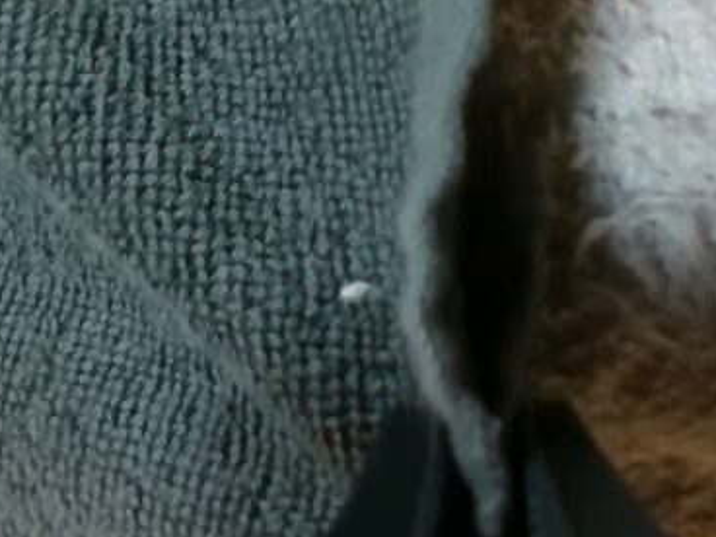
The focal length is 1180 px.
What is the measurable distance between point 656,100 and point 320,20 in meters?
0.039

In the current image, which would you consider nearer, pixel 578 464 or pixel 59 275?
pixel 578 464

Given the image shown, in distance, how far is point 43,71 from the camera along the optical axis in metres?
0.139

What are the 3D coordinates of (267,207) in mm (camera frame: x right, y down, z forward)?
(-10, -7, 132)

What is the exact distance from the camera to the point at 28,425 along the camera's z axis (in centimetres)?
14.5

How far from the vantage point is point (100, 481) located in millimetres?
142

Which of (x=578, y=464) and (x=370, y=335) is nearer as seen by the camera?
(x=578, y=464)

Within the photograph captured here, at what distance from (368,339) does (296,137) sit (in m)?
0.024

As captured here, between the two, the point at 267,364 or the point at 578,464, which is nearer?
the point at 578,464

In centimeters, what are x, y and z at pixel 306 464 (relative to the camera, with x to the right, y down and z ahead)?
(-0.6, 2.2, 13.3)

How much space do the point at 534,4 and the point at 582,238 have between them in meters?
0.024

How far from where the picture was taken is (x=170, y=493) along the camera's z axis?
138 mm

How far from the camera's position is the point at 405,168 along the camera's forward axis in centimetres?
12.7

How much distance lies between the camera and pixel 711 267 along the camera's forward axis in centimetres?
11.7

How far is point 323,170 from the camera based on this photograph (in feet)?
0.429

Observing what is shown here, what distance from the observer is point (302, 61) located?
13.1 centimetres

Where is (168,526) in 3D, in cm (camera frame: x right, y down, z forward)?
(-2.2, 2.9, 13.9)

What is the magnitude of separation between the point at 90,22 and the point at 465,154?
1.89 inches

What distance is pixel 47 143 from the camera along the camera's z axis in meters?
0.139

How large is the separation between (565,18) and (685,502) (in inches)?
2.03
